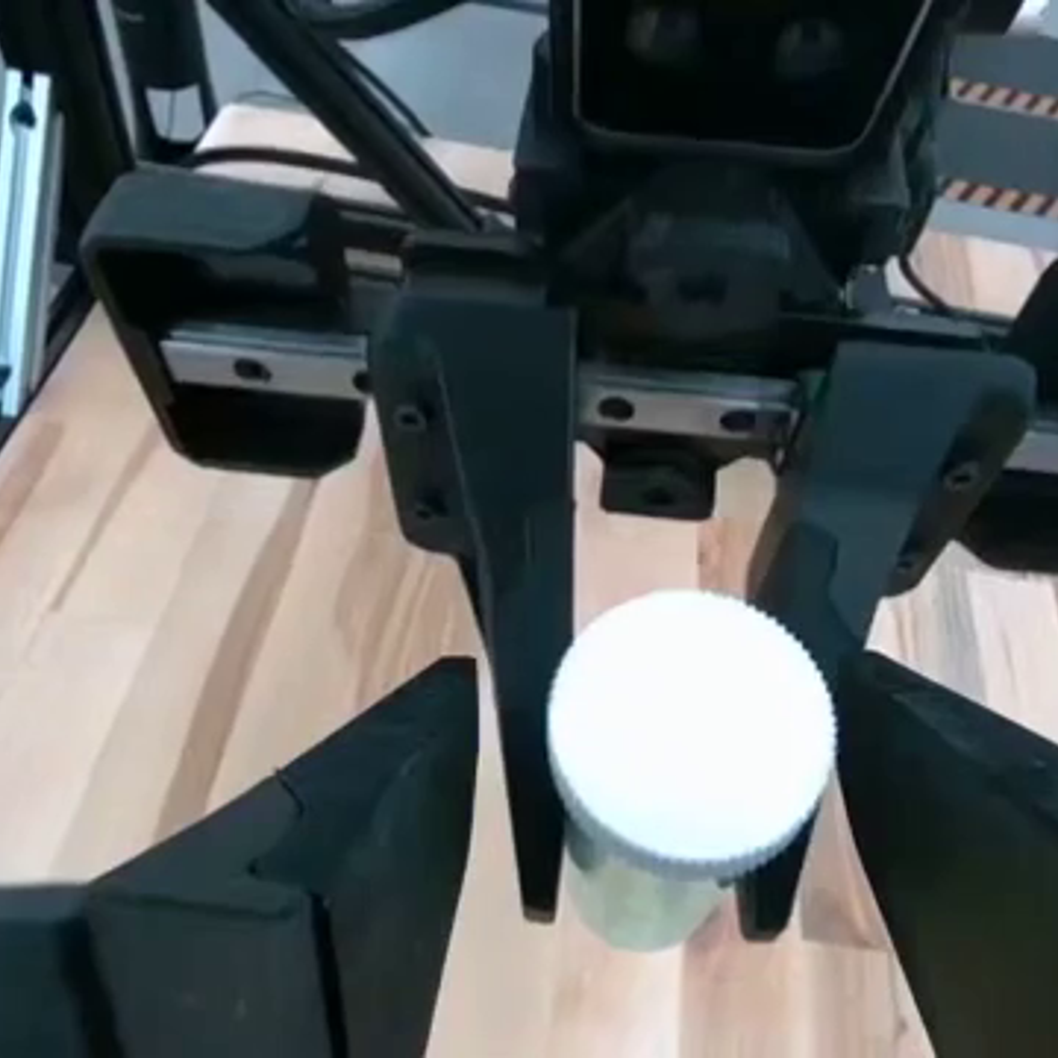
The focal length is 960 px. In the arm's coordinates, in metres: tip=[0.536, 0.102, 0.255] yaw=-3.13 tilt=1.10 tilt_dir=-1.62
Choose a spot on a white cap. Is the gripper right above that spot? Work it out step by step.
White cap: pixel (692, 703)
Where the gripper would land: (664, 694)
Error right in the picture ≈ -0.001 m
Error up in the picture ≈ -0.012 m
Picture right, in the arm's axes = (cos(yaw), sin(yaw)) = (cos(-3.13), sin(-3.13)) = (-1.000, -0.012)
Picture up, in the arm's axes = (-sin(yaw), cos(yaw)) = (0.012, -1.000)
Move = error right · picture right + error up · picture up = -0.001 · (-1.000, -0.012) + (-0.012) · (0.012, -1.000) = (0.001, 0.012) m
New position = tip + move = (0.536, 0.102) + (0.001, 0.012) = (0.537, 0.114) m
Distance to move = √(0.001² + 0.012²) = 0.012 m
Lined up (within 0.02 m)? 0.012 < 0.02, so yes
